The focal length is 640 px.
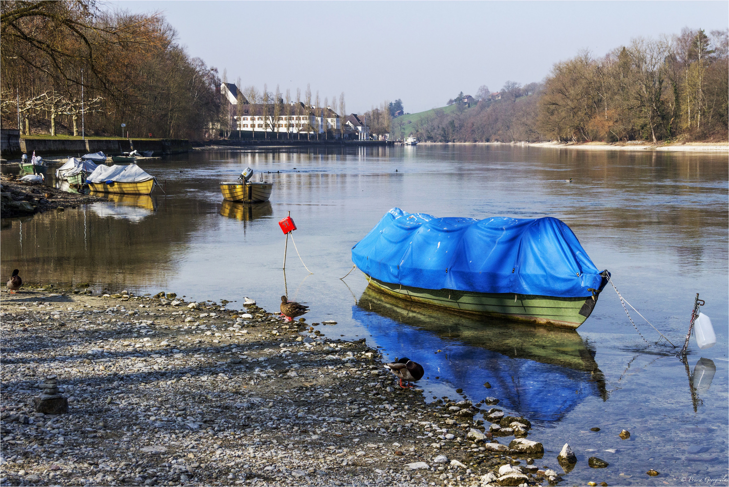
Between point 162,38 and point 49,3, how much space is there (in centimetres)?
361

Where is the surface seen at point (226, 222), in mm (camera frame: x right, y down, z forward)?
(-6697, -1040, 30938)

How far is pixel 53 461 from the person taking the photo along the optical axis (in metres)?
6.82

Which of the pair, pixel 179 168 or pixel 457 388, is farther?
pixel 179 168

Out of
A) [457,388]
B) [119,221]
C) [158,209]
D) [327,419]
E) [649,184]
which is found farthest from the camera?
[649,184]

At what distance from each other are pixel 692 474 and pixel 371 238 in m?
11.1

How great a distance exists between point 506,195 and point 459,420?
34.3 m

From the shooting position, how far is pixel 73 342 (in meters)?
11.3

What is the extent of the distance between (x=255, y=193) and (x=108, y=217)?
8925 mm

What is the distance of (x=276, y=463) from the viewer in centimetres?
730

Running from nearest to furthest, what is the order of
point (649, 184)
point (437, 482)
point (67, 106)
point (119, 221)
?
point (437, 482), point (119, 221), point (649, 184), point (67, 106)

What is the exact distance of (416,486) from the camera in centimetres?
702

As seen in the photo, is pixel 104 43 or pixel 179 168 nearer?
pixel 104 43

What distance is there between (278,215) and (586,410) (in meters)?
25.5

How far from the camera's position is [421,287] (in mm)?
15359

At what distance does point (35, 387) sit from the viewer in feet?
29.2

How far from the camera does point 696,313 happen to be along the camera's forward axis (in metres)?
12.0

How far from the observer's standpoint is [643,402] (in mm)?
9914

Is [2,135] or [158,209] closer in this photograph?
[158,209]

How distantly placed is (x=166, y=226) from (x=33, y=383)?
2051 centimetres

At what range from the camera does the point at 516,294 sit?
45.9 feet

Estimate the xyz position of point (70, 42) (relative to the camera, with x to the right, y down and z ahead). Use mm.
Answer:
(-9376, -6407, 20328)

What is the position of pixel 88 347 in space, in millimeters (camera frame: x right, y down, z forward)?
(-4784, 1807, 11031)
